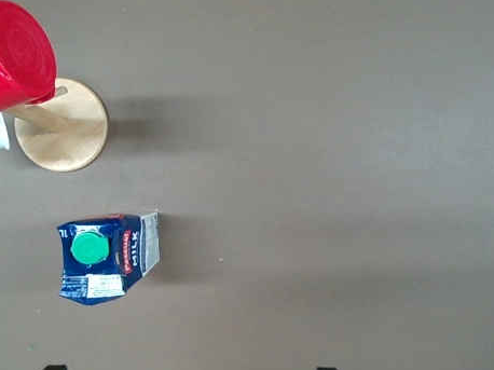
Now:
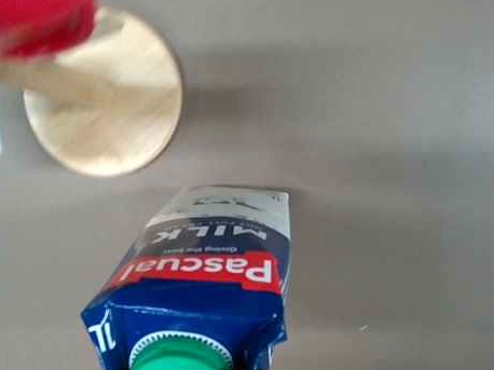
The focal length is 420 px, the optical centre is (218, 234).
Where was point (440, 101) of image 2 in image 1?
[250, 126]
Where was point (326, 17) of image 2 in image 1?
[185, 82]
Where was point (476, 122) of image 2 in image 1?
[270, 137]
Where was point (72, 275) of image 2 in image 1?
[42, 234]
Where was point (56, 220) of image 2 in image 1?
[32, 199]
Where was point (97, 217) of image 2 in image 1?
[58, 197]
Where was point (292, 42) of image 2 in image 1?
[168, 95]
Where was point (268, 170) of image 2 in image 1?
[158, 166]
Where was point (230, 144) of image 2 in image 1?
[136, 151]
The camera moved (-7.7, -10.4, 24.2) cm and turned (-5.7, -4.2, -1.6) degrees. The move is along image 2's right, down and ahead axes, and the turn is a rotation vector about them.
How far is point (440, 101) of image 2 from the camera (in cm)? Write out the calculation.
Match in image 1: (250, 126)
Lens distortion: small
With the camera's turn undone = (250, 126) rotated by (5.7, 4.2, 1.6) degrees = (286, 80)
Parallax in x = 286 - 440 = -154 px
Pixels from centre = 286 - 218 = 68 px
Depth = (focal length × move right - pixels from centre × move ahead) / parallax = (420 × (-7.7) - 68 × 24.2) / (-154) = (-3234 - 1645.6) / (-154) = -4879.6 / (-154) = 31.7 cm
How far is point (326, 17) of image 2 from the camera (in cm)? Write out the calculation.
Match in image 1: (185, 82)
Lens distortion: small
With the camera's turn undone = (185, 82) rotated by (5.7, 4.2, 1.6) degrees = (220, 33)
Parallax in x = 220 - 326 = -106 px
Pixels from centre = 220 - 218 = 2 px
Depth = (focal length × move right - pixels from centre × move ahead) / parallax = (420 × (-7.7) - 2 × 24.2) / (-106) = (-3234 - 48.4) / (-106) = -3282.4 / (-106) = 31.0 cm
